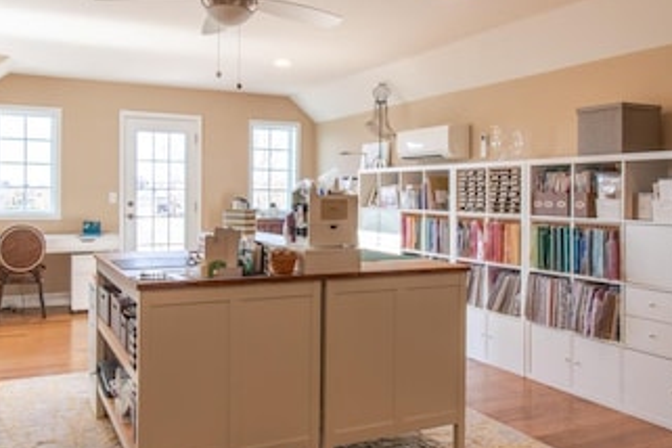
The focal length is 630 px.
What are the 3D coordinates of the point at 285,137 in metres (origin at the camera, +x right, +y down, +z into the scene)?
(-0.67, -1.14, 8.19)

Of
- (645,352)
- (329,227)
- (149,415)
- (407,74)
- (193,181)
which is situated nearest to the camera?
(149,415)

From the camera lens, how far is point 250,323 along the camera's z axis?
2.62 meters

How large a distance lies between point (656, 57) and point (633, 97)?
27cm

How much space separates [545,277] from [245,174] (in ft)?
14.5

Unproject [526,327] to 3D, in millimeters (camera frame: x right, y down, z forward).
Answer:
(1353, 738, 4529)

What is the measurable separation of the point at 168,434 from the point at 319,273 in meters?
0.92

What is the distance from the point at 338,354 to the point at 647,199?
2165 mm

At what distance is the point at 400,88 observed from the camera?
6290mm

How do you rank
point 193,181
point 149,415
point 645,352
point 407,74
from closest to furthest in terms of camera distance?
point 149,415 → point 645,352 → point 407,74 → point 193,181

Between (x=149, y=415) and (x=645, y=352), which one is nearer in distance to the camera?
(x=149, y=415)

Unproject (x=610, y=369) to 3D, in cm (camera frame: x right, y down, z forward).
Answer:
(169, 90, 394)

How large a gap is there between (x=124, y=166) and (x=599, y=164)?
5.16m

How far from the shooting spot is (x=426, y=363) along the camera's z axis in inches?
120

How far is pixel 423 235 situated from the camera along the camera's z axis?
5.59 meters

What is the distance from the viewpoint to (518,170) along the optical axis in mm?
4627

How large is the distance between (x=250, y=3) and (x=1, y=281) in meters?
4.44

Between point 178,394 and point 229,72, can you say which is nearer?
point 178,394

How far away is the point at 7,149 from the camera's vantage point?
21.6 feet

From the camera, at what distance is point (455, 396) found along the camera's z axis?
3130 mm

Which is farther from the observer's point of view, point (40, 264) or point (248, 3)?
point (40, 264)

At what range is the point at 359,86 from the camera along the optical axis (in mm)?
6865

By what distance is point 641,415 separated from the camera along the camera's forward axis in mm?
3741
